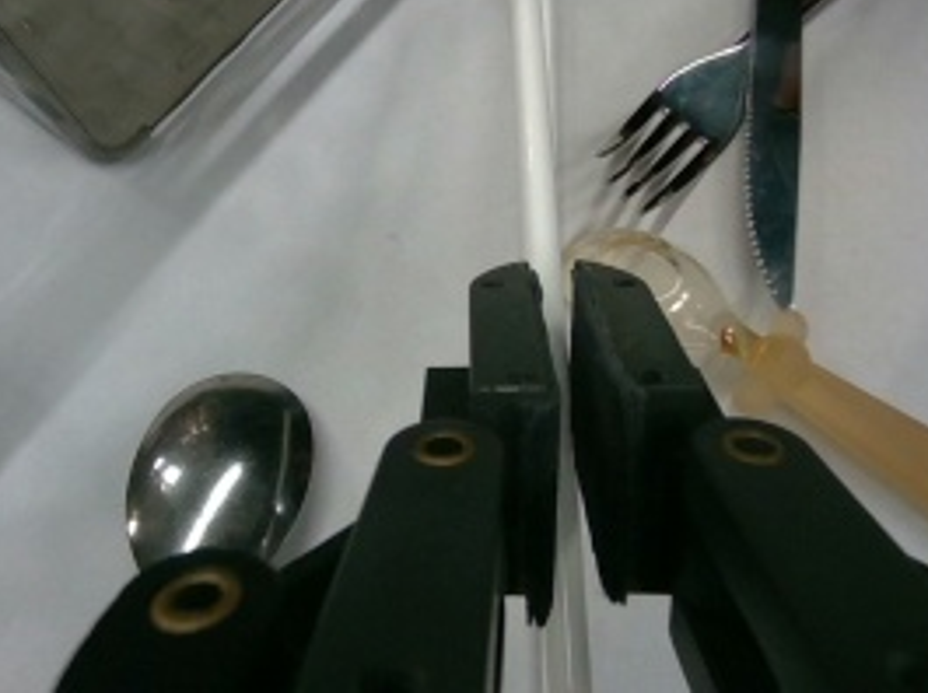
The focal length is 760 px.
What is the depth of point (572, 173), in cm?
19.8
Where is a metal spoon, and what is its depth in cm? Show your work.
Location: (218, 474)
Edge pixels: (131, 470), (309, 470)
Size in the image = 309 - 131 = 178 px
Real size ~ 3.7 cm
Depth = focal length * real size / size in the image = 760 * 3.7 / 178 = 15.8 cm
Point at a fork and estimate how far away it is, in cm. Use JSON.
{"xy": [684, 124], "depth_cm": 20.3}
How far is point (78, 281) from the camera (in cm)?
17.8
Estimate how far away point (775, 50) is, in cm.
20.6
